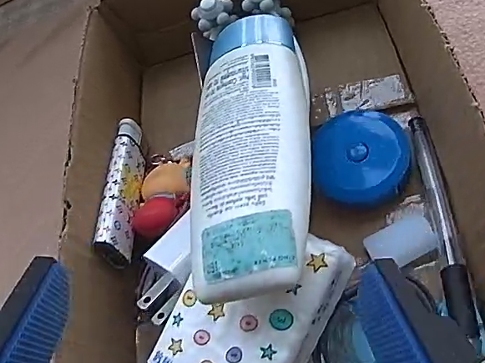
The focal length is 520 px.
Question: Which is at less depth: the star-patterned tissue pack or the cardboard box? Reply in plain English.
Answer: The star-patterned tissue pack is nearer the lens.

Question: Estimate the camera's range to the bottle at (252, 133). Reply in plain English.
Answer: Close to 0.187 metres.

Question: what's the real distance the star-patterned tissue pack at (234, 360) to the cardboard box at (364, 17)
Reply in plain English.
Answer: 0.207 metres or so.

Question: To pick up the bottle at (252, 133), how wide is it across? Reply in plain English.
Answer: 0.043 metres wide.

